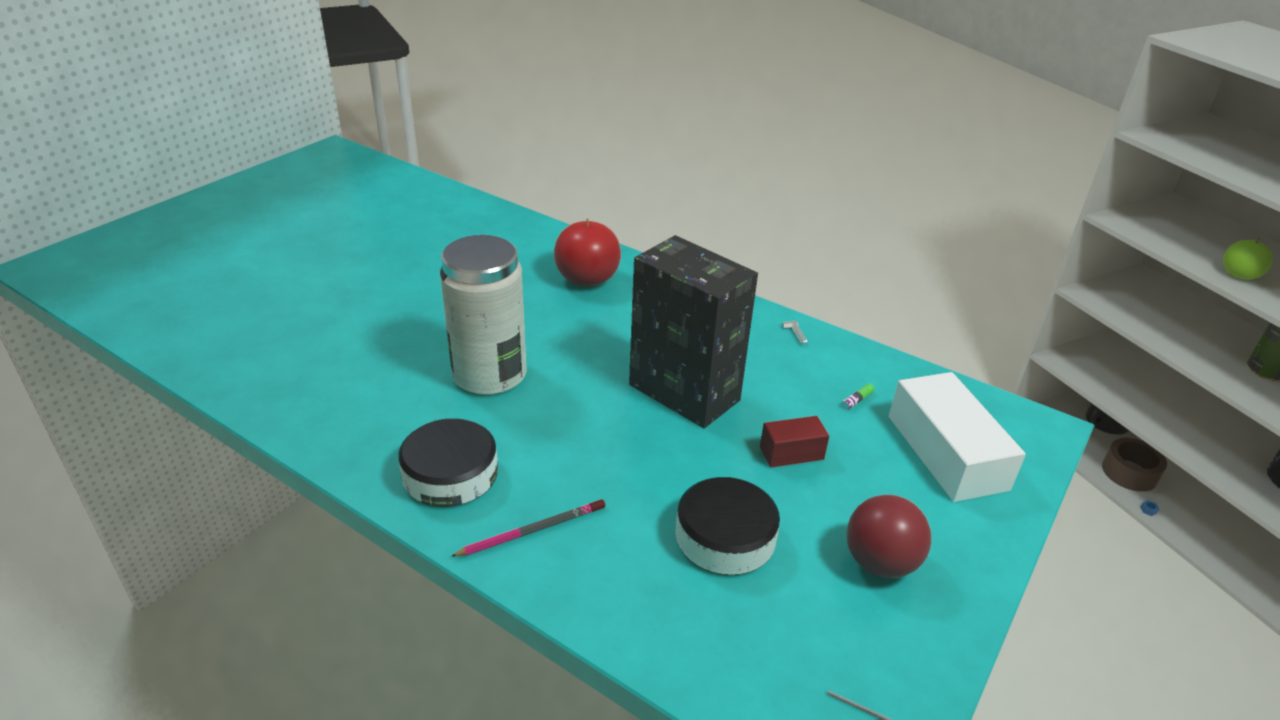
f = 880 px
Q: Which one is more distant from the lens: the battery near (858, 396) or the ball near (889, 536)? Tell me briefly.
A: The battery.
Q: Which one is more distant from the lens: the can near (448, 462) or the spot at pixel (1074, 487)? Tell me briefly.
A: The spot at pixel (1074, 487).
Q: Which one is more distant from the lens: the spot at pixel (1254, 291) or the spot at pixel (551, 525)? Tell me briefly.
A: The spot at pixel (1254, 291).
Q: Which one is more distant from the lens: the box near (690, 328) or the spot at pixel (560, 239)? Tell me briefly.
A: The spot at pixel (560, 239).
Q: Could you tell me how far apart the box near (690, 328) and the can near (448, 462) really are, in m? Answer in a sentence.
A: That's roughly 0.247 m.
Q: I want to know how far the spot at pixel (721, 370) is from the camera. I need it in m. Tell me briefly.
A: Roughly 0.831 m from the viewpoint.
